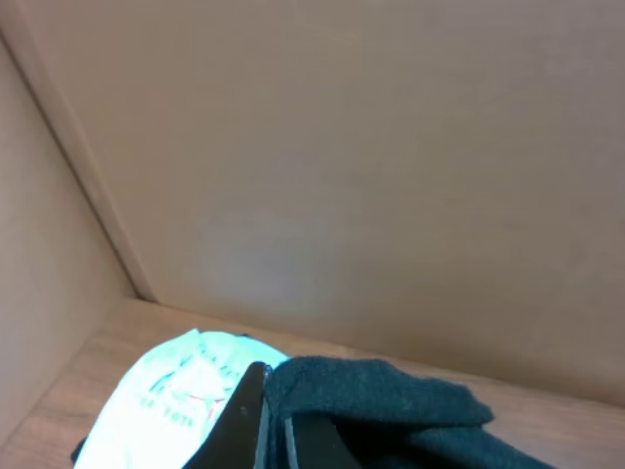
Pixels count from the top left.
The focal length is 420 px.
The depth of the spot at 619,69 is 37.4 centimetres.
For the spot at 106,263 versus the spot at 432,138, closer to the camera is the spot at 432,138.
The spot at 300,391 lies at roughly 7.8 centimetres from the camera.
The photo places the spot at 514,414 at a depth of 69.6 centimetres.
The actual distance between the spot at 246,111 and the spot at 106,263 is close to 50.2 centimetres.
